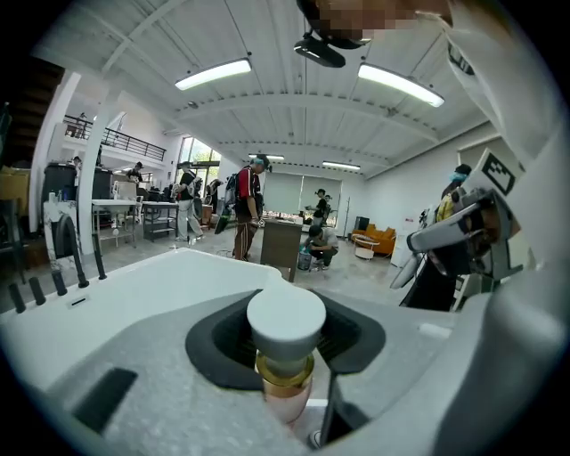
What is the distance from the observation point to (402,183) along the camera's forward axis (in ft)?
9.838

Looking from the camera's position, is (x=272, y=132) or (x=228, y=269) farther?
(x=272, y=132)

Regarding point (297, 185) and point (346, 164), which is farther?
point (297, 185)

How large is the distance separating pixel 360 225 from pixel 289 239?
4.202 metres

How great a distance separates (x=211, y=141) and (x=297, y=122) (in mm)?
2519

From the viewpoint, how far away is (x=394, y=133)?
6.592 ft

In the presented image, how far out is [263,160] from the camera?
1.597m

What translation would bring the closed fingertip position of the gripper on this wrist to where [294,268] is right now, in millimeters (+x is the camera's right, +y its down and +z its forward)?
(113, 487, 1502)

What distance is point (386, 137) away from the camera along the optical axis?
228.8 centimetres

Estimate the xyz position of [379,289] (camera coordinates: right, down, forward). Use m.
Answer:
(1.363, 0.917, 1.572)

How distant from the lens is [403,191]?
115.40 inches

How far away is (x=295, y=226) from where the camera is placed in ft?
5.142

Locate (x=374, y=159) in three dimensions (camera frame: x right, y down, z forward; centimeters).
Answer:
(272.9, -198.6, 337.9)

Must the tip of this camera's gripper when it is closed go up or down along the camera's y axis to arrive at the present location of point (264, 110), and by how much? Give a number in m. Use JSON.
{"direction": "up", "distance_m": 2.345}

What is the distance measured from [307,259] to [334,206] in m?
3.230

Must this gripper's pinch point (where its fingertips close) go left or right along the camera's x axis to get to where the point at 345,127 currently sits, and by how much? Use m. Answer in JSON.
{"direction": "right", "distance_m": 1.321}

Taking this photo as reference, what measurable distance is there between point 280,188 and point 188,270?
4.217 meters

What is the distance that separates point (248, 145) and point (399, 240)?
485.8cm

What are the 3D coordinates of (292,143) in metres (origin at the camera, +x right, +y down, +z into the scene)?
(0.235, -2.388, 3.566)

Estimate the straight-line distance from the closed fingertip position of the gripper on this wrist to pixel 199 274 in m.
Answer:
0.878

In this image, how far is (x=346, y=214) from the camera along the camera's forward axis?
4708 mm

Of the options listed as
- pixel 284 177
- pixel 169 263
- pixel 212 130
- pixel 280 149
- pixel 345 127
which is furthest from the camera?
pixel 284 177

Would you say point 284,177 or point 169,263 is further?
point 284,177

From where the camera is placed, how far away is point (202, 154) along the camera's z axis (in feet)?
14.415

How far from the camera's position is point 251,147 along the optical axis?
3720 millimetres

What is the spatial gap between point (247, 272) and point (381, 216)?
4.748 m

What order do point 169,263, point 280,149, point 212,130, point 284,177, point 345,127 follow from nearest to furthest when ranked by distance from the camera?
point 169,263 → point 345,127 → point 212,130 → point 280,149 → point 284,177
